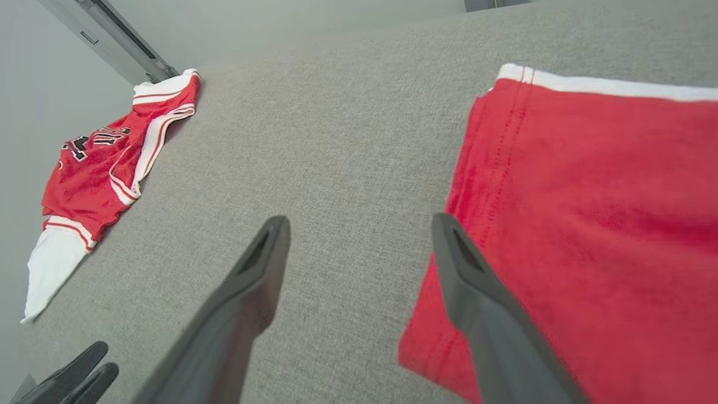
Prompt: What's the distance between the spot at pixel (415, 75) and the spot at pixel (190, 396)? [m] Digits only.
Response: 0.297

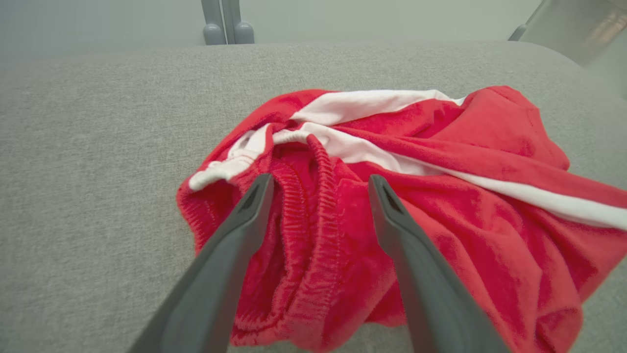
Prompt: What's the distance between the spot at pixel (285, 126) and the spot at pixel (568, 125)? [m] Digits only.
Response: 0.316

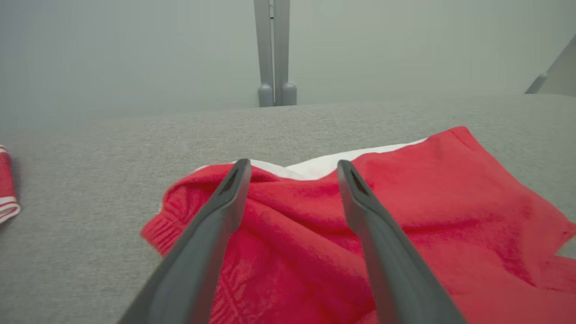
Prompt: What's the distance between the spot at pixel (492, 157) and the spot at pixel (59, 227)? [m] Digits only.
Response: 0.366

